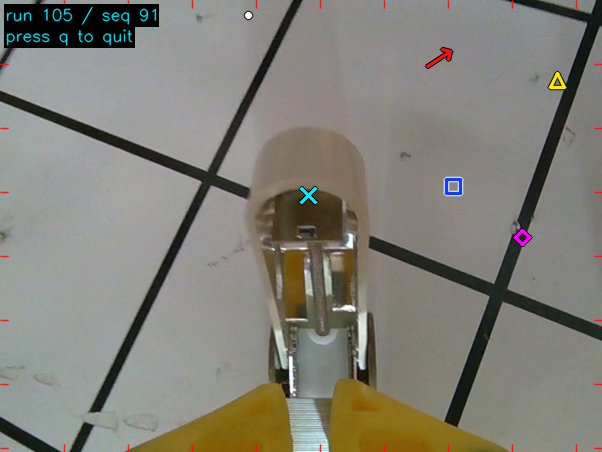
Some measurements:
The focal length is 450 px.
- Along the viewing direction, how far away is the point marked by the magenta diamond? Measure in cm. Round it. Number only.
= 14
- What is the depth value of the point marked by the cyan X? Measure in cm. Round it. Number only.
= 8
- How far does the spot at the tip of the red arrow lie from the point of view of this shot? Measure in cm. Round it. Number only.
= 16
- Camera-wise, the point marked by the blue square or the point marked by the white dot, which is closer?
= point marked by the blue square
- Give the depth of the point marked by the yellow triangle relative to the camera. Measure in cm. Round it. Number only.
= 15
